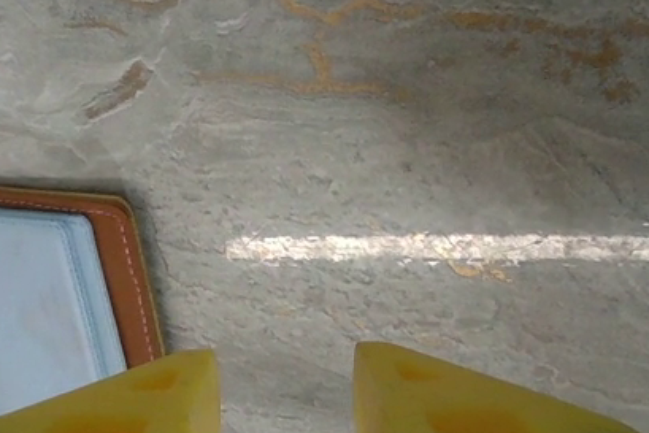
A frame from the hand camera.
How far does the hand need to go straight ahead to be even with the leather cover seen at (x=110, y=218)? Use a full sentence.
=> Only counting the approach direction, the leather cover seen at (x=110, y=218) is forward of the fingertip plane by 62 mm.
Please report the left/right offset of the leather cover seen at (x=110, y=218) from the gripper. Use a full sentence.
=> To line the gripper up with the leather cover seen at (x=110, y=218), it needs to move 43 mm left.
